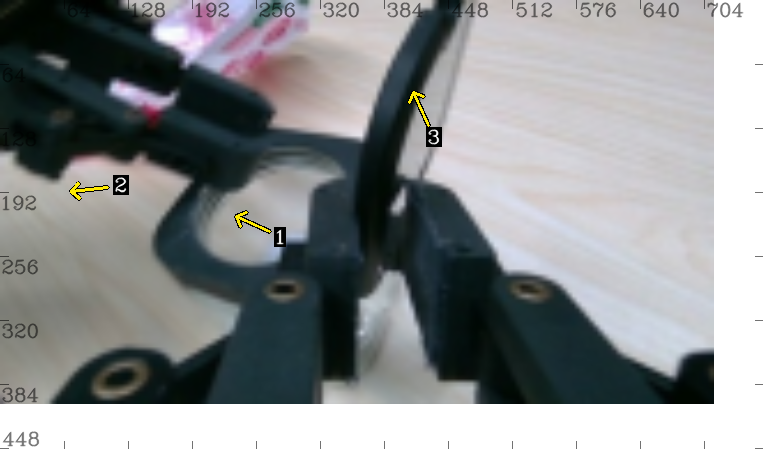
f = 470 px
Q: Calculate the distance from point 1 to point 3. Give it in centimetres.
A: 20.9 cm
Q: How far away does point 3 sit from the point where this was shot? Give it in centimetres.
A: 8.6 cm
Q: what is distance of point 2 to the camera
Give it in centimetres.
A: 31.4 cm
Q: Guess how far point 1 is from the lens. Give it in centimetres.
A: 27.6 cm
